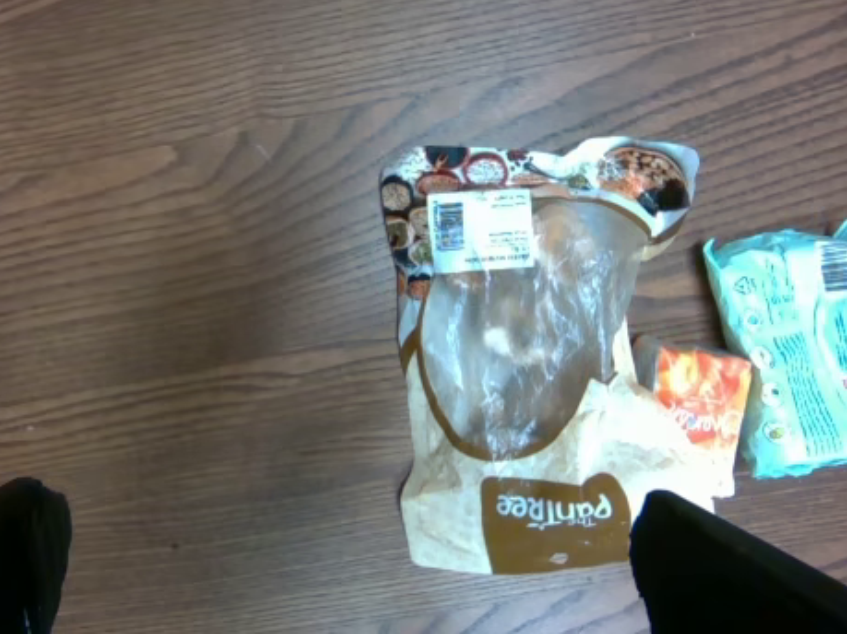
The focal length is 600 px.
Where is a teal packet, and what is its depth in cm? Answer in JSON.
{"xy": [823, 421], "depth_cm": 28.9}
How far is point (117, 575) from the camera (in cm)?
33.8
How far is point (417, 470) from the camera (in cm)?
32.2
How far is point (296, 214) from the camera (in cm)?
32.0
